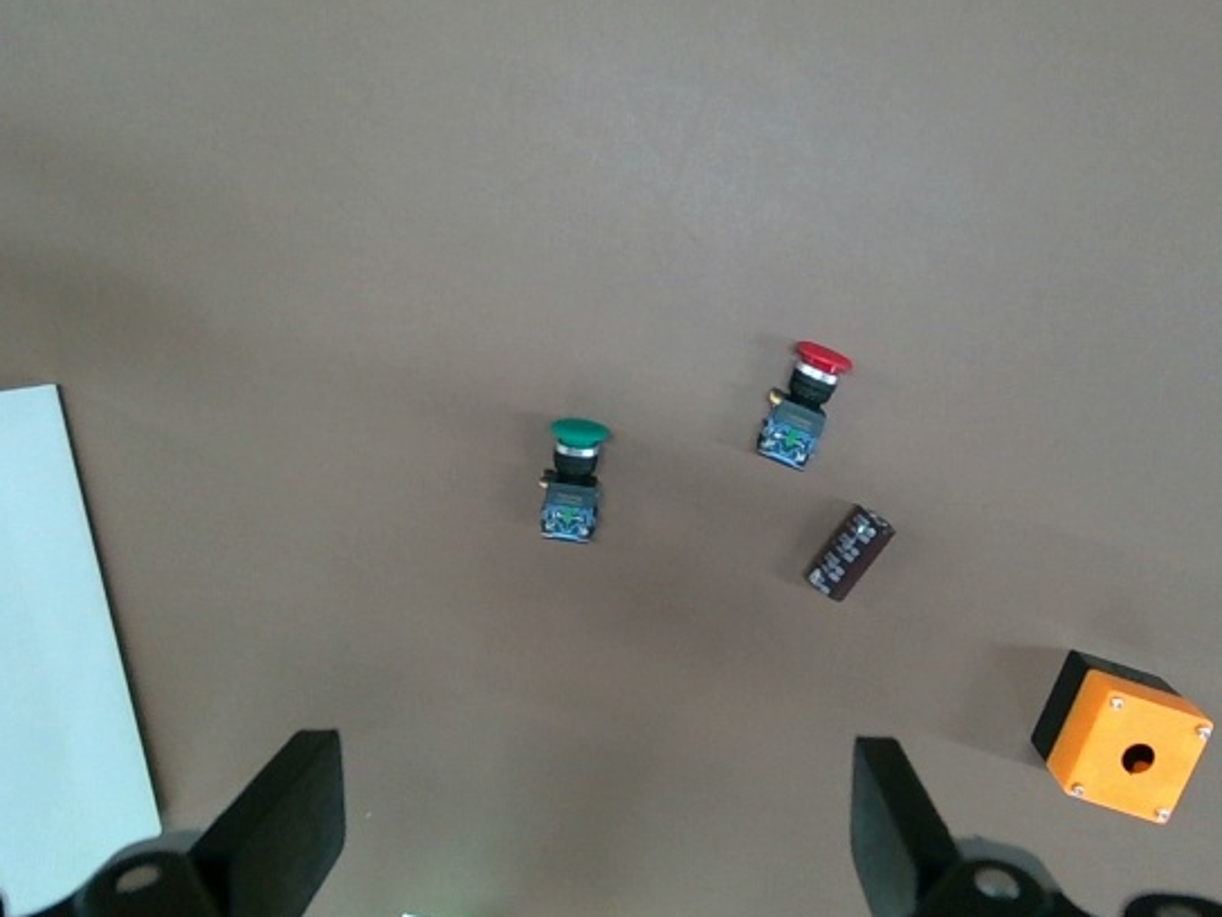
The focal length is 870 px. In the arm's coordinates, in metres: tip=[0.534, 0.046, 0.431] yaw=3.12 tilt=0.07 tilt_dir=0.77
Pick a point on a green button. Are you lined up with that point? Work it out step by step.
Green button: at (576, 432)
Where the gripper would land: (674, 422)
Offset right in the image ≈ -0.063 m
Offset up in the image ≈ -0.002 m
Image right, in the arm's axes = (cos(yaw), sin(yaw)) = (cos(3.12), sin(3.12)) = (-1.000, 0.022)
Image up, in the arm's axes = (-sin(yaw), cos(yaw)) = (-0.022, -1.000)
Move = offset right × image right + offset up × image up = -0.063 × (-1.000, 0.022) + (-0.002) × (-0.022, -1.000) = (0.063, 0.001) m
New position = tip + move = (0.534, 0.046) + (0.063, 0.001) = (0.597, 0.047) m
Length of the move = √(0.063² + 0.001²) = 0.063 m
Lined up (within 0.02 m)? 0.063 ≥ 0.02, so no
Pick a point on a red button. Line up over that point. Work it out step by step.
Red button: at (816, 353)
Where the gripper would land: (674, 422)
Offset right in the image ≈ 0.092 m
Offset up in the image ≈ 0.048 m
Image right, in the arm's axes = (cos(yaw), sin(yaw)) = (cos(3.12), sin(3.12)) = (-1.000, 0.022)
Image up, in the arm's axes = (-sin(yaw), cos(yaw)) = (-0.022, -1.000)
Move = offset right × image right + offset up × image up = 0.092 × (-1.000, 0.022) + 0.048 × (-0.022, -1.000) = (-0.093, -0.046) m
New position = tip + move = (0.534, 0.046) + (-0.093, -0.046) = (0.441, 0.000) m
Length of the move = √((-0.093)² + (-0.046)²) = 0.104 m
Lined up already (within 0.02 m)? 0.104 ≥ 0.02, so no
